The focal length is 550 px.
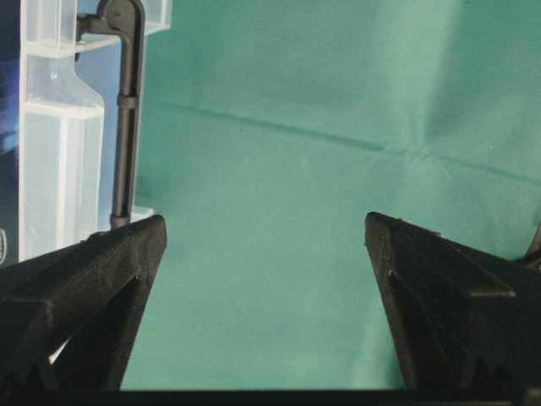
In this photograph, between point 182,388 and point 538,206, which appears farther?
point 182,388

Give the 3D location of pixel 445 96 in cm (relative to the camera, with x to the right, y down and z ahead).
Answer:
(11.0, -7.0, 33.8)

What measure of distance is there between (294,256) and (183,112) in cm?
12.3

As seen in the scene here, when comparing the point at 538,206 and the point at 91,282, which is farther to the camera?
the point at 538,206

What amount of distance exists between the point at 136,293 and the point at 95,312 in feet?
0.09

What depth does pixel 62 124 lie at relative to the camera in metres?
0.19

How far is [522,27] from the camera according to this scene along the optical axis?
0.32 m

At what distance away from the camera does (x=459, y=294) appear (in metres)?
0.10

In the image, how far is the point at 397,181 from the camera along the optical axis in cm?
35.8

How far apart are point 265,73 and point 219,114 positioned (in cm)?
4.0

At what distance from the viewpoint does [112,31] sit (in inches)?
9.22

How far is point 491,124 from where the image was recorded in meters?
0.34

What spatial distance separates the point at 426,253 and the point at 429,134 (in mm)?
249

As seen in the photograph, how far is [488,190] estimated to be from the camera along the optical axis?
354 millimetres

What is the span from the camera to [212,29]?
338 mm

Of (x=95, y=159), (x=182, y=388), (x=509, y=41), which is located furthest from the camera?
(x=182, y=388)

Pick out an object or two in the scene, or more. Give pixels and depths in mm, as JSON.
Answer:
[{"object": "case", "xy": [51, 127], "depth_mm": 191}, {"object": "thin black rod", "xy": [127, 111], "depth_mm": 252}]

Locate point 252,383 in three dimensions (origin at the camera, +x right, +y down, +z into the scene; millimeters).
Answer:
(-11, 133, 421)
